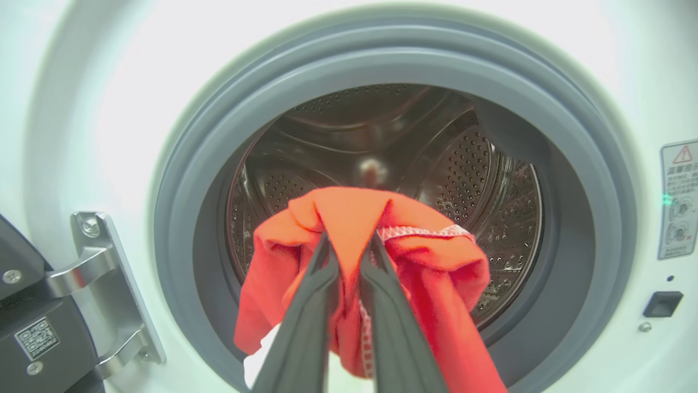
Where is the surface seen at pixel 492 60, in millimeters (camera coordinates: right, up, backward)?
(69, 62, -123)

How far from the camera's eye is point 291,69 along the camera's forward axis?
12.8cm

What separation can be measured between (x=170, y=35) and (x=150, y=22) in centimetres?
1.1

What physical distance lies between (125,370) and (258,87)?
258 mm

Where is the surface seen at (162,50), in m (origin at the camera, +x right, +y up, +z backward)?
(-0.092, 0.070, -0.127)

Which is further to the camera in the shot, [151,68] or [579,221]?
[579,221]

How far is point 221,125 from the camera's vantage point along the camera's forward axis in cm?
13.8

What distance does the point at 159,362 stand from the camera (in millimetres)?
214

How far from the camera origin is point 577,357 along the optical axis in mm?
195

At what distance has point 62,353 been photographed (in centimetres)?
14.6

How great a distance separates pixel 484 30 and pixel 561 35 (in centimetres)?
3.7

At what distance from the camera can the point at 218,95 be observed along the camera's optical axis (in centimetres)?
13.5

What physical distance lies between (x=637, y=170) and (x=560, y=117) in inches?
2.51

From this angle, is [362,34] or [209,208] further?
[209,208]

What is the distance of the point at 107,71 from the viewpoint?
0.428ft

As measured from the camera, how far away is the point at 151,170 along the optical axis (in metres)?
0.15

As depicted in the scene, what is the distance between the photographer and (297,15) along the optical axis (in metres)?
0.12

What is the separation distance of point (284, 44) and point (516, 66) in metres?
0.11

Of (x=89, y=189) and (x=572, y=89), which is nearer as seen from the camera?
(x=572, y=89)

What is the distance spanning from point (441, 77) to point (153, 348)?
0.929 ft

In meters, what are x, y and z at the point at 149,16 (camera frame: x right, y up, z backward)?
(-0.096, 0.084, -0.120)
